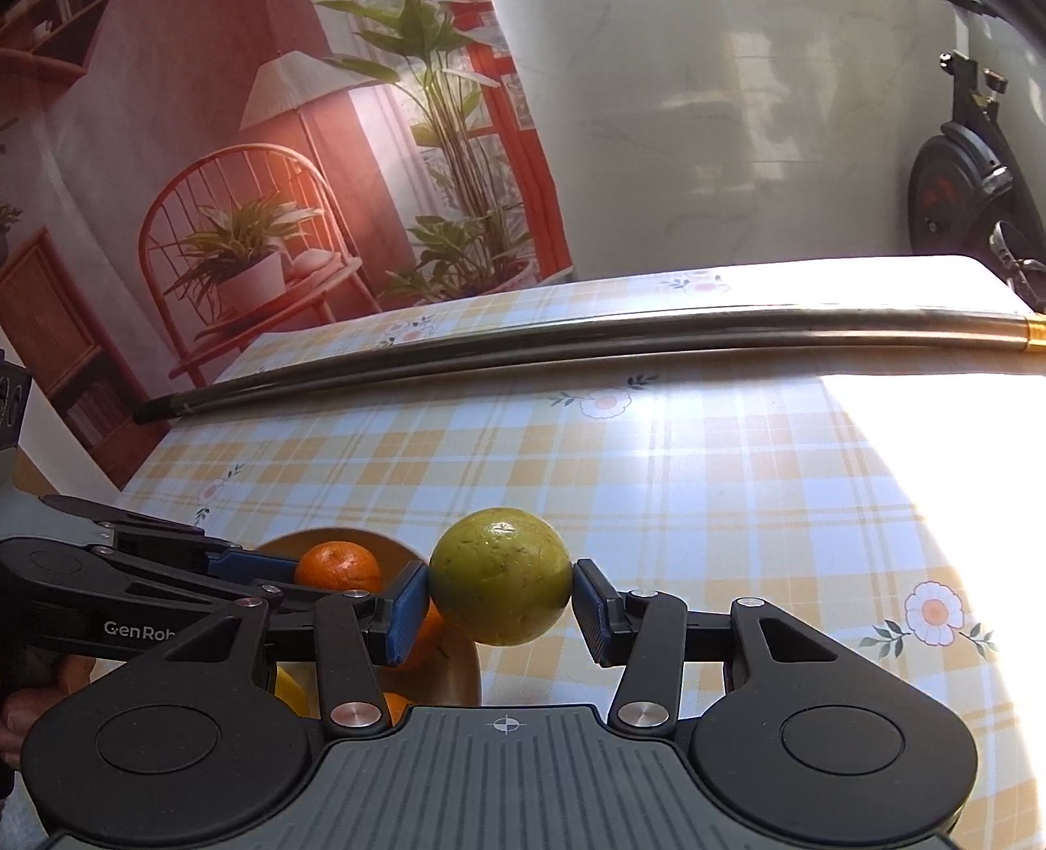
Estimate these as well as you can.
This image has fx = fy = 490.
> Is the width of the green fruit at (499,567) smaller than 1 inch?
no
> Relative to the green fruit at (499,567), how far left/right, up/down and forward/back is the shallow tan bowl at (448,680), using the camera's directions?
left 0.8 inches / down 2.3 inches / forward 1.9 inches
